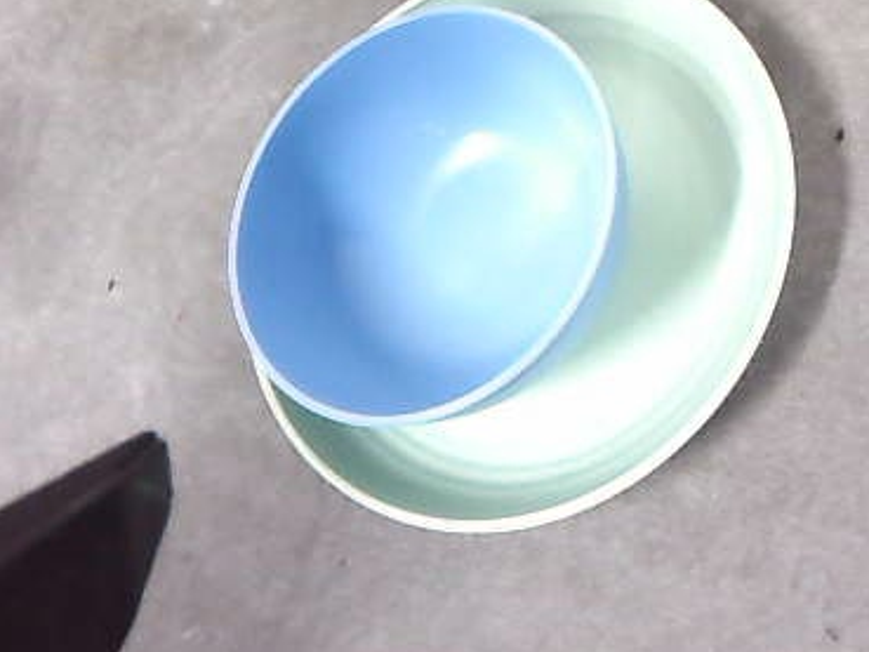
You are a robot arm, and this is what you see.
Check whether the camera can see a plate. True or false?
true
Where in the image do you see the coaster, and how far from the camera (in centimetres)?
I don't see a coaster.
